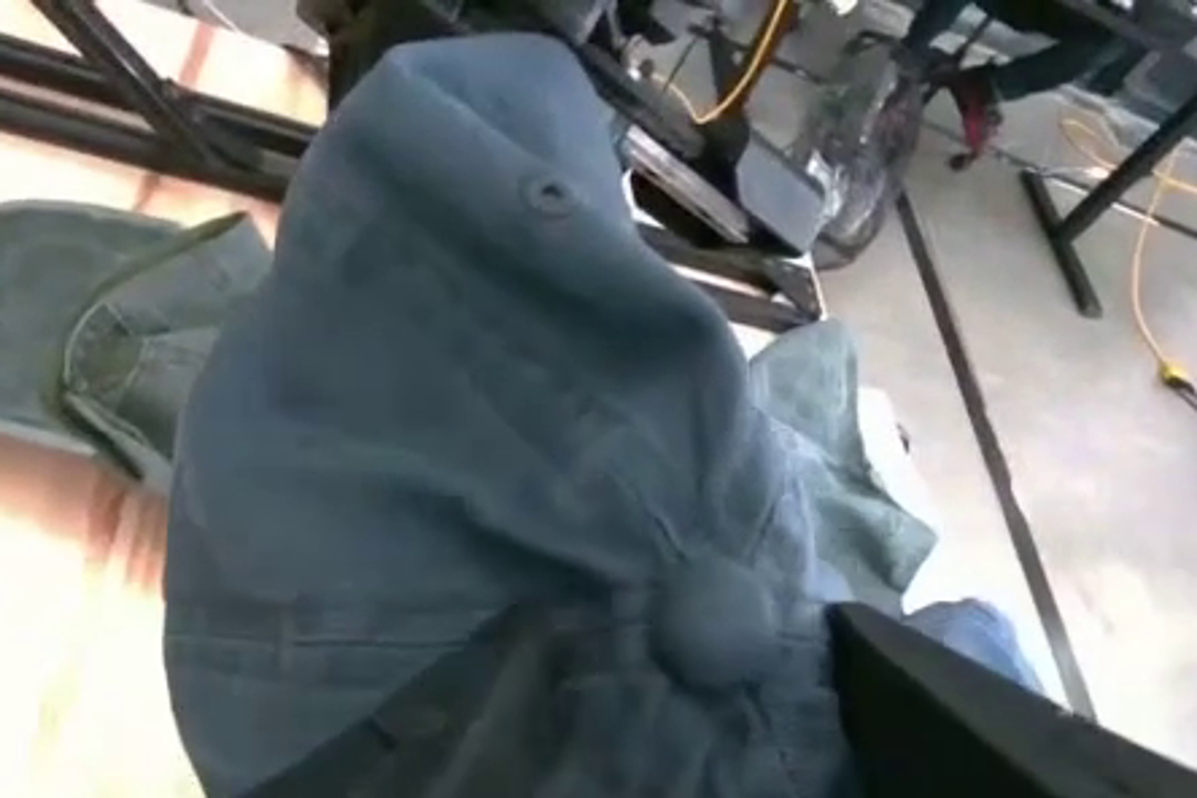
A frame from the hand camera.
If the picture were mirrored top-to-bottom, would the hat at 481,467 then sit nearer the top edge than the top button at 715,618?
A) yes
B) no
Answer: B
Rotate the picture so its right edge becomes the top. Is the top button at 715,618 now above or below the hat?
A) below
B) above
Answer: B
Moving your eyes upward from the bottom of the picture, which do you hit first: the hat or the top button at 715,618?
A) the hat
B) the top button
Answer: B
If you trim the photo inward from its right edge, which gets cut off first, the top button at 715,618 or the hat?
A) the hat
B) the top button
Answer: B
